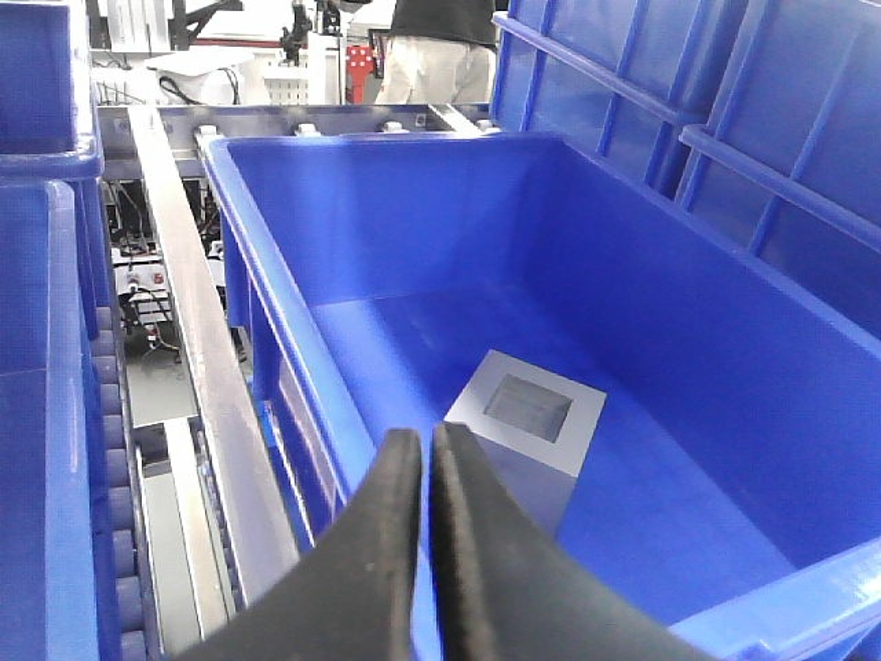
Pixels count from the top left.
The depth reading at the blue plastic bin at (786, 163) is 64.3 cm.
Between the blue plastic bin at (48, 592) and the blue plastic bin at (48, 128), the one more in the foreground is the blue plastic bin at (48, 592).
